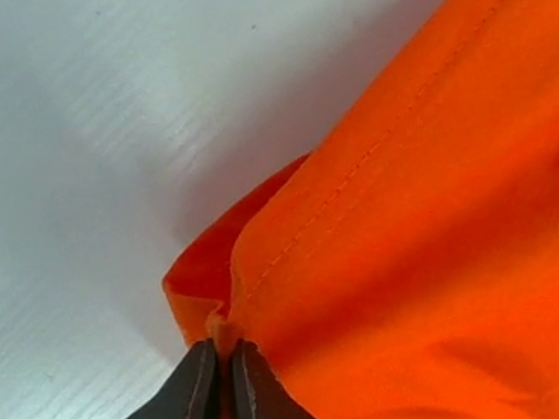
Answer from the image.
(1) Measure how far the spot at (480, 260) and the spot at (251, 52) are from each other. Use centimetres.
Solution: The distance is about 8.6cm.
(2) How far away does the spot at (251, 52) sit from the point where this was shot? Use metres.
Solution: Somewhere near 0.186m.
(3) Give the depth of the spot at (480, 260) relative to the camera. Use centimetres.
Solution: It's 19.7cm away.
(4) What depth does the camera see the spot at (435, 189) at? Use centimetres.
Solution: The depth is 19.7cm.
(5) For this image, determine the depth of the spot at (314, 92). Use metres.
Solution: 0.193m or so.
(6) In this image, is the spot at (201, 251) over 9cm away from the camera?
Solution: yep
